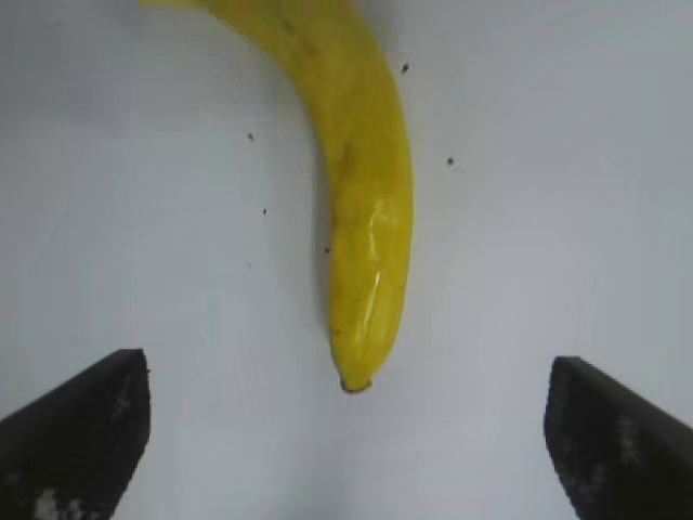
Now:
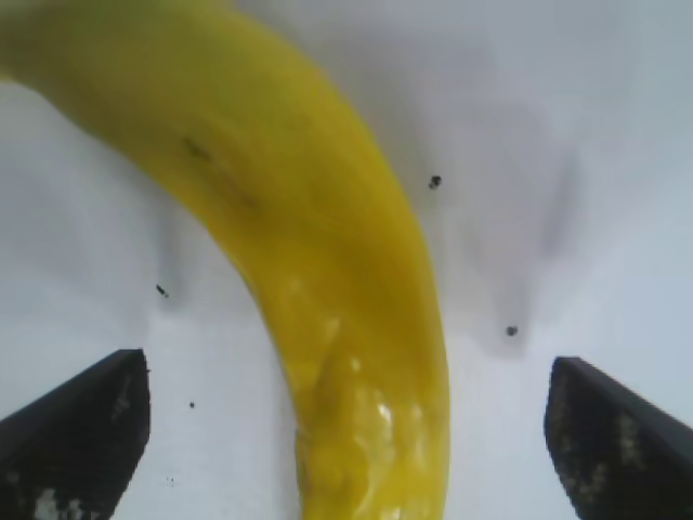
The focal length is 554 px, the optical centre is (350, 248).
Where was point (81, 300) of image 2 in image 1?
[205, 142]
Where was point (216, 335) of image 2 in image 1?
[280, 164]
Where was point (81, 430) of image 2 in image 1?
on the gripper
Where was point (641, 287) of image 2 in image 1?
[521, 133]
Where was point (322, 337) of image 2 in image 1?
[343, 133]
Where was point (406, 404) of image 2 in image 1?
[387, 174]
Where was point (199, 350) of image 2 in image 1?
[270, 174]
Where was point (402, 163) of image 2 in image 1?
[385, 59]
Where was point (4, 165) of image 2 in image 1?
[169, 61]
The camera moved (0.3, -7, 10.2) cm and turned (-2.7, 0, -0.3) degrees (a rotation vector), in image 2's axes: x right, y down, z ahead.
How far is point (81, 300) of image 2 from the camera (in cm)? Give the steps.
Same point in image 1: (205, 142)
Lens distortion: small
With the camera's turn undone = (205, 142) rotated by (2.7, 0, 0.3) degrees = (204, 114)
Parallax in y = 114 - 300 = -186 px
Pixels from centre = 114 - 248 = -134 px
Depth = (focal length · move down - pixels from centre · move ahead) / parallax = (554 · (-7) - (-134) · 10.2) / (-186) = (-3878 - (-1366.8)) / (-186) = -2511.2 / (-186) = 13.5 cm
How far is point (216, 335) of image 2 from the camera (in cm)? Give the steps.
Same point in image 1: (280, 164)
Lens distortion: small
With the camera's turn undone = (280, 164) rotated by (2.7, 0, 0.3) degrees = (280, 137)
Parallax in y = 137 - 335 = -198 px
Pixels from centre = 137 - 248 = -111 px
Depth = (focal length · move down - pixels from centre · move ahead) / parallax = (554 · (-7) - (-111) · 10.2) / (-198) = (-3878 - (-1132.2)) / (-198) = -2745.8 / (-198) = 13.9 cm
